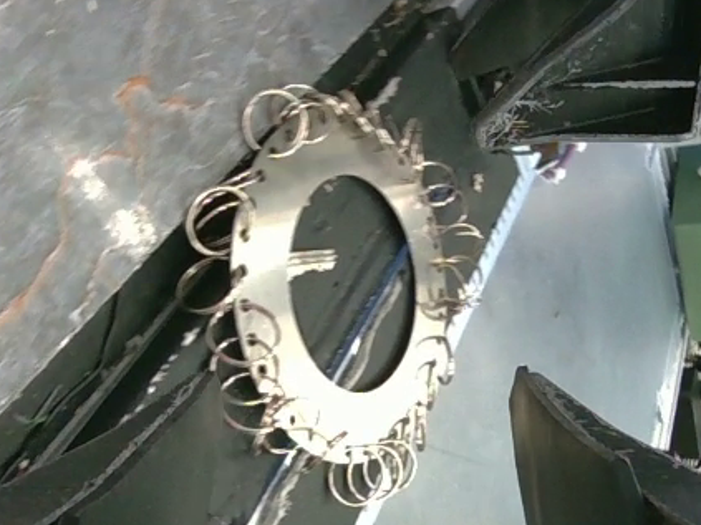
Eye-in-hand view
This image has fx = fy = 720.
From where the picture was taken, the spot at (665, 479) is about 86 millimetres away.
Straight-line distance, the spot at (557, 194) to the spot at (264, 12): 305 millimetres.
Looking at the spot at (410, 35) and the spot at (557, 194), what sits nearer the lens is the spot at (410, 35).
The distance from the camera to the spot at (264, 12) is 259 millimetres.
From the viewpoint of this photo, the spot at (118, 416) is 200 millimetres away.
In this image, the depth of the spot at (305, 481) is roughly 258 millimetres.
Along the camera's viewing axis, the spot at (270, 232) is 248 millimetres out.
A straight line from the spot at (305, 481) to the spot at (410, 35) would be 219 millimetres long.
